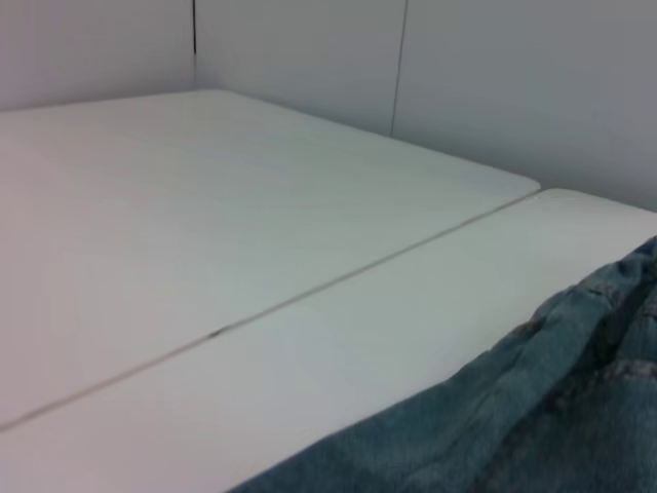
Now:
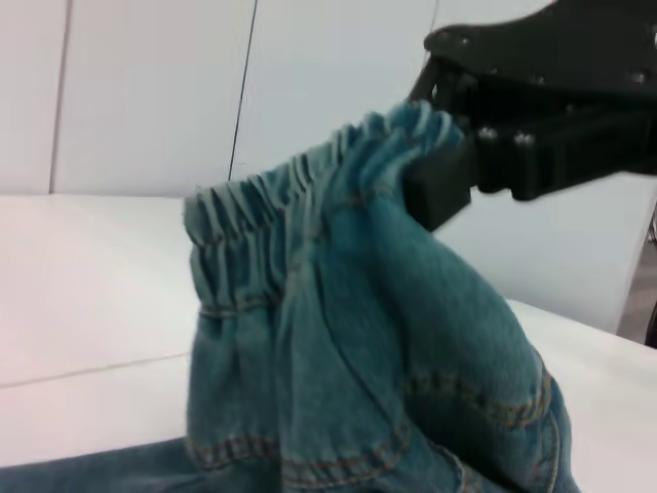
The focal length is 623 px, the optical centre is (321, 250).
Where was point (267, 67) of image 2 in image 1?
out of view
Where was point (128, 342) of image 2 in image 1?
[21, 376]
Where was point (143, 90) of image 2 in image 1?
out of view
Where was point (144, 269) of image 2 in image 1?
[69, 222]
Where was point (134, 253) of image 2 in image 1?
[61, 194]
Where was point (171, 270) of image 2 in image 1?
[108, 217]
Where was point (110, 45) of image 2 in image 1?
out of view
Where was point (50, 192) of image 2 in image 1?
out of view
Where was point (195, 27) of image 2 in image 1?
out of view
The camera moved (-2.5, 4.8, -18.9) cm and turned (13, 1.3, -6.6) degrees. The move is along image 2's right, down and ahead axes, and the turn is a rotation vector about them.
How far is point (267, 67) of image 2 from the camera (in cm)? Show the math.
Same point in image 1: out of view, so can't triangulate
Depth by eye ≈ 117.6 cm
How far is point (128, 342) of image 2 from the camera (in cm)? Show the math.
Same point in image 1: (21, 376)
Lens distortion: small
Corrected for the turn = (21, 376) rotated by (-13, -1.3, 6.6) degrees = (-41, 495)
Shift in x = -41 - 128 = -169 px
Pixels from centre = -41 - 321 = -362 px
Depth = (focal length × move right - pixels from centre × move ahead) / shift = (623 × (-2.5) - (-362) × (-18.9)) / (-169) = (-1557.5 - 6841.8) / (-169) = -8399.3 / (-169) = 49.7 cm
